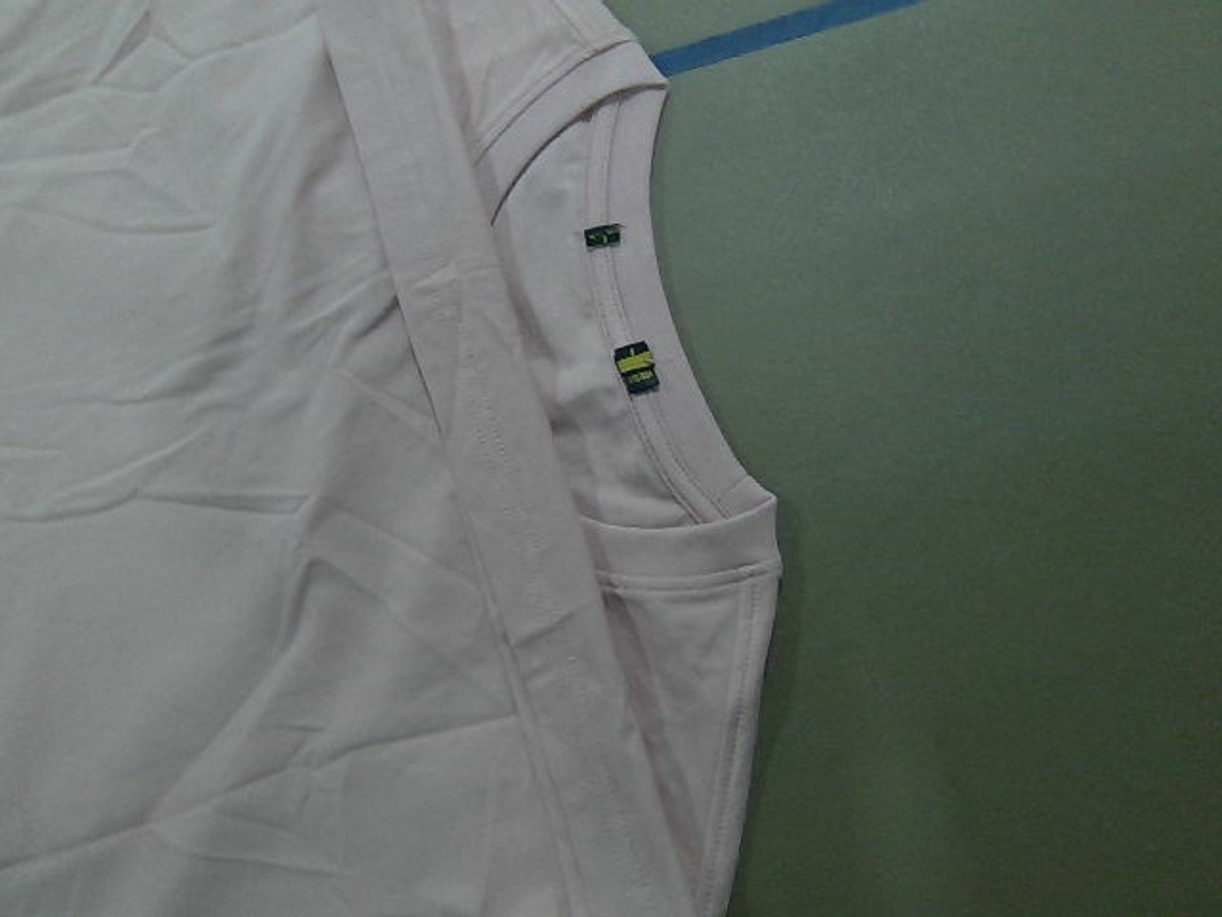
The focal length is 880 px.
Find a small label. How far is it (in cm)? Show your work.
Pixel: (634, 362)
Edge pixels: (629, 344), (644, 389)
Apparent size = sqrt((644 - 629)^2 + (389 - 344)^2) = 47 px
Actual size ≈ 1.7 cm
Distance = focal length * actual size / apparent size = 880 * 1.7 / 47 = 31.8 cm
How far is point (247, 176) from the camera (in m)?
0.339
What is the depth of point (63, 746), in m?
0.319
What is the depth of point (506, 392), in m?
0.306
